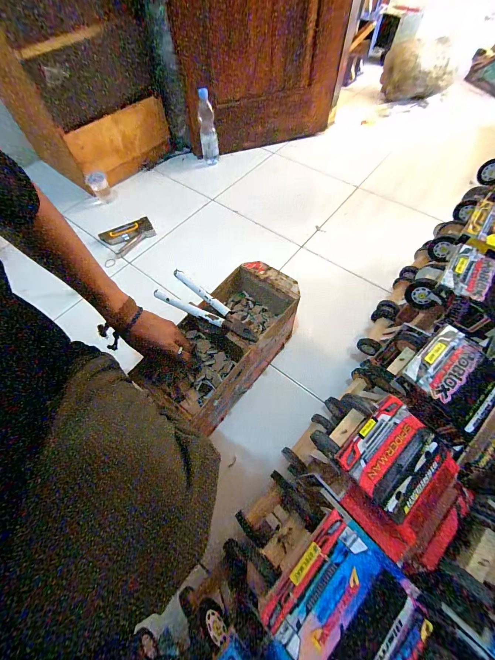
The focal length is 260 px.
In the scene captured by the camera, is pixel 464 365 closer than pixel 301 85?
Yes

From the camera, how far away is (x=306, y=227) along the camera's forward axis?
0.979m

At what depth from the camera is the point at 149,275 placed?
2.822 feet

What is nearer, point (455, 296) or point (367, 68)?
point (455, 296)

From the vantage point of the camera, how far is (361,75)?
4.886ft

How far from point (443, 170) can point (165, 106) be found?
4.617ft

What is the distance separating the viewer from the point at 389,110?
1.281 meters

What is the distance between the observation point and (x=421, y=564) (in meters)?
0.276

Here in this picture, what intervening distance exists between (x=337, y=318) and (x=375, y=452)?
23.23 inches

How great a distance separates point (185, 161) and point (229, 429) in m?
1.070

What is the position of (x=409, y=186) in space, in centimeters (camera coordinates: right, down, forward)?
(88.3, -78.3, 144.3)

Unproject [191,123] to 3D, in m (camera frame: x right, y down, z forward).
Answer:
(-0.216, -0.798, 1.023)

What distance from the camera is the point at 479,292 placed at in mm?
365

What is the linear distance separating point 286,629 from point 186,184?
119.1 centimetres

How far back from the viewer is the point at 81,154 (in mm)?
880

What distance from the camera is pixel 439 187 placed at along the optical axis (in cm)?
143.2

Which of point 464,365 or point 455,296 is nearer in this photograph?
point 464,365

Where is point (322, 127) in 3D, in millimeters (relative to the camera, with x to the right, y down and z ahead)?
(329, -892, 1164)

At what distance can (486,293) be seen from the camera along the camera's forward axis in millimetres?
365

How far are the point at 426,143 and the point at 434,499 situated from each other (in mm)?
1687

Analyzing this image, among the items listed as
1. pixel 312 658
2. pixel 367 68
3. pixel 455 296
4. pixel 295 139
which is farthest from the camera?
pixel 367 68

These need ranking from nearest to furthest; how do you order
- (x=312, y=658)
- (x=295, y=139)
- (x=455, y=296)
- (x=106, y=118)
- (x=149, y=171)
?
1. (x=312, y=658)
2. (x=455, y=296)
3. (x=106, y=118)
4. (x=149, y=171)
5. (x=295, y=139)

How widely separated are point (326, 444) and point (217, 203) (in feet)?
3.036
